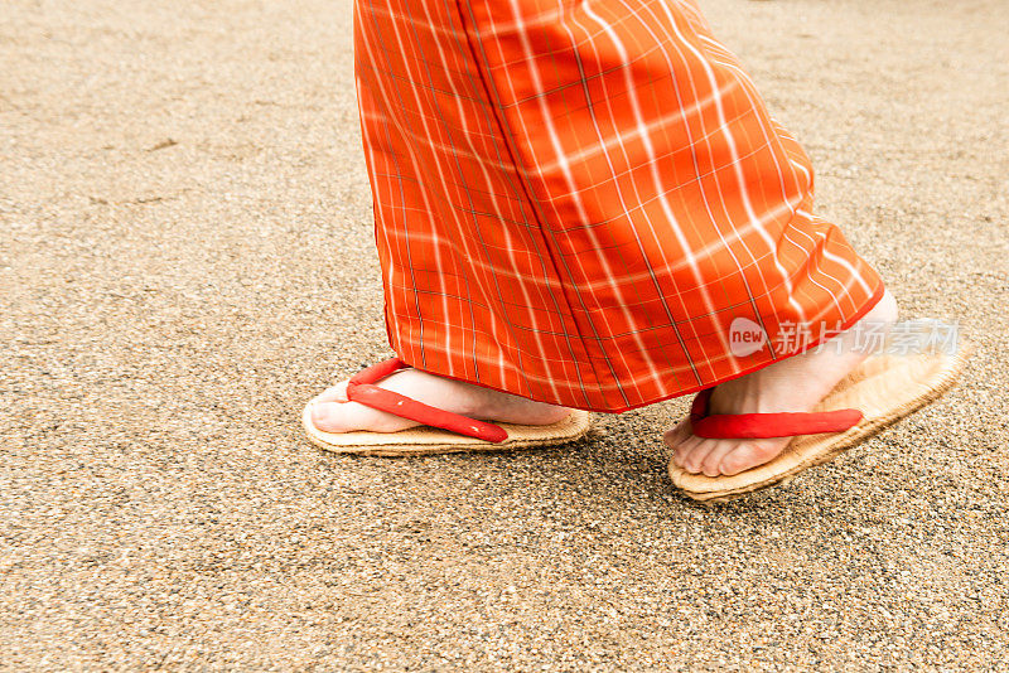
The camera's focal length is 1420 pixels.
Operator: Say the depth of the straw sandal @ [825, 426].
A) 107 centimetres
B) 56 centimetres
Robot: A) 107 centimetres
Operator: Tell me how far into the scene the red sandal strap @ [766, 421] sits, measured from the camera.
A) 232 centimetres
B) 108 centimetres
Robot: B) 108 centimetres
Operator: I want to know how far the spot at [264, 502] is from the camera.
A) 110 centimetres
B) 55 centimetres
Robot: A) 110 centimetres
